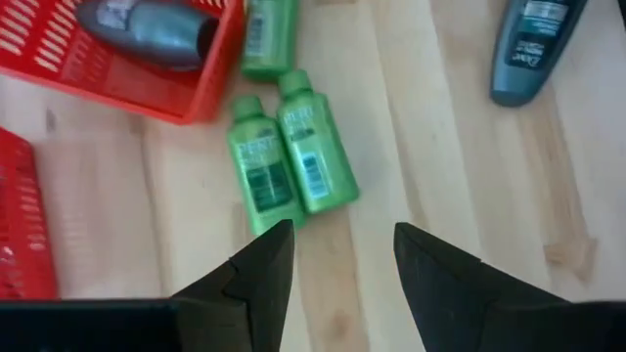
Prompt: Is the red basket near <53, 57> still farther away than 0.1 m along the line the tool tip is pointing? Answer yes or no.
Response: Yes.

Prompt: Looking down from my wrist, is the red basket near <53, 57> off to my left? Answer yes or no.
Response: Yes.

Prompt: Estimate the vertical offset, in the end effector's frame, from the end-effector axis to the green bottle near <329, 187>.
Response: 0.023 m down.

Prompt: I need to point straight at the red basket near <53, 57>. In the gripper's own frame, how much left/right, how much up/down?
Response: 0.203 m left; 0.061 m up.

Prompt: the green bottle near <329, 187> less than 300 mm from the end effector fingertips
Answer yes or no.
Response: Yes.

